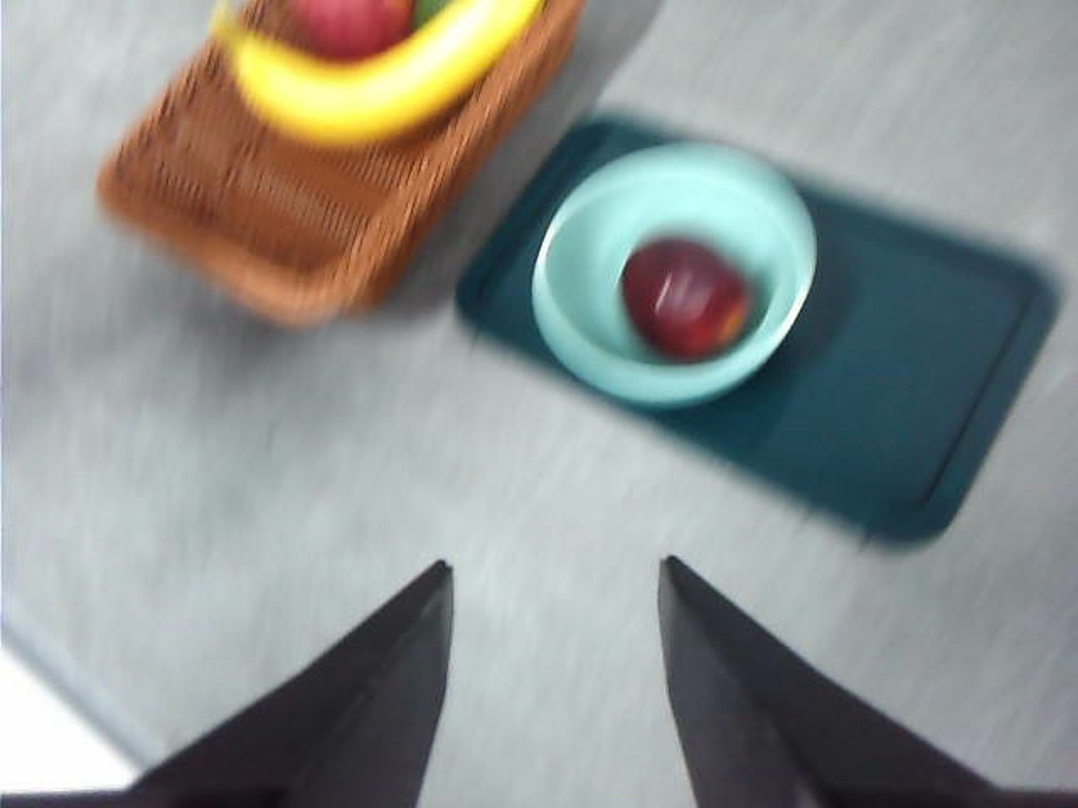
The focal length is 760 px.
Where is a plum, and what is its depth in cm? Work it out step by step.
Pixel: (683, 297)
Edges: (632, 256), (733, 340)
Apparent span = sqrt((733 - 632)^2 + (340 - 256)^2) = 131 px
Physical span: about 6.1 cm
Distance = focal length * physical span / apparent span = 760 * 6.1 / 131 = 35.4 cm
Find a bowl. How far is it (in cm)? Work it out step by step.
Pixel: (580, 310)
Edges: (555, 213), (788, 330)
Apparent span = sqrt((788 - 555)^2 + (330 - 213)^2) = 261 px
Physical span: about 12.1 cm
Distance = focal length * physical span / apparent span = 760 * 12.1 / 261 = 35.2 cm
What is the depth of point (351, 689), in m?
0.082
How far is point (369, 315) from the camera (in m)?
0.426
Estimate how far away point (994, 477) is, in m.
0.329
